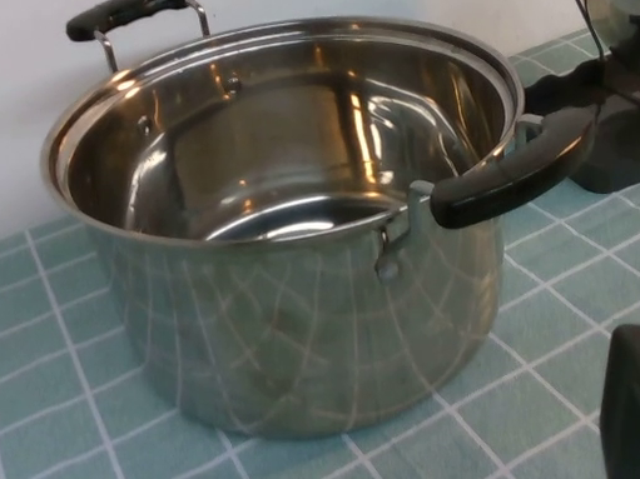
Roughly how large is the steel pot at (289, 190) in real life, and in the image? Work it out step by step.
True size ≈ 21.5 cm
Edge pixels: (45, 180), (501, 256)
Apparent size = √((501 - 45)² + (256 - 180)²) = 462 px
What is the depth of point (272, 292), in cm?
30.4
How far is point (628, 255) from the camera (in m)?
0.46
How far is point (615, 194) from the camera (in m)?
0.52
